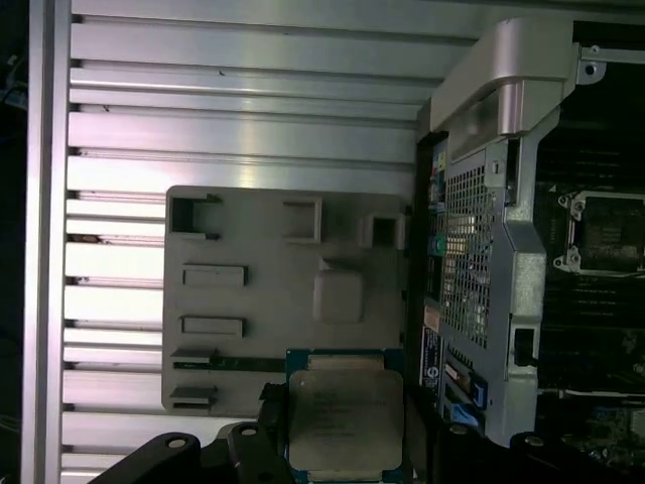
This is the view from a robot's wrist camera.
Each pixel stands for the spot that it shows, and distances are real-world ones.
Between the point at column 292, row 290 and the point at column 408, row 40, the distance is 25 cm.
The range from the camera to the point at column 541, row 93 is 20 cm.
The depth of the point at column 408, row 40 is 36 cm.
